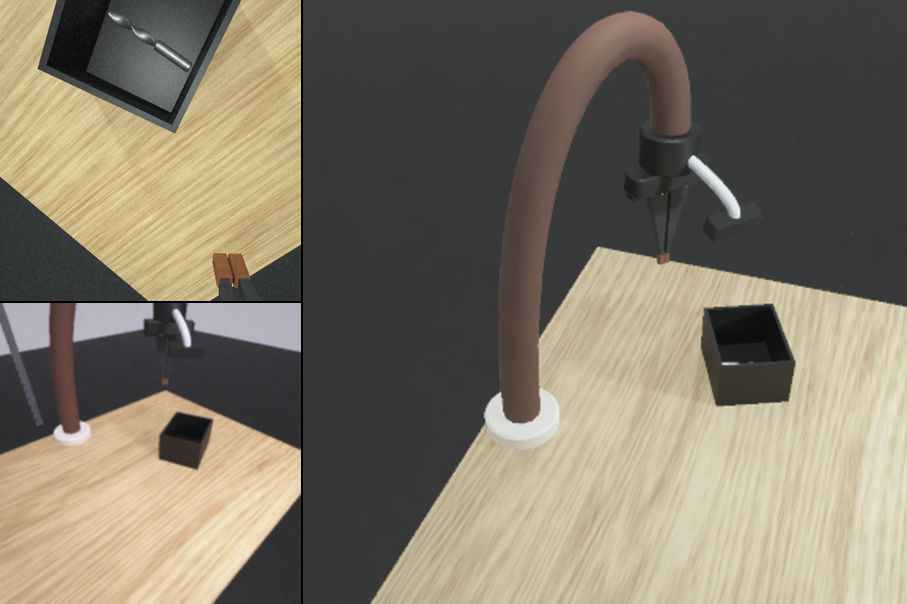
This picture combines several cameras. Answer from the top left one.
The along-axis distance from the fingertips to the drill bit works out to 10 centimeters.
The displacement from the fingertips to the bin in the end-effector frame is 7 centimeters to the left, 11 centimeters up and 11 centimeters forward.
To line up on the drill bit, the camera view shows the gripper should go up.
For the fingers to line up with the drill bit, the hand should shift 5 centimeters to the left.
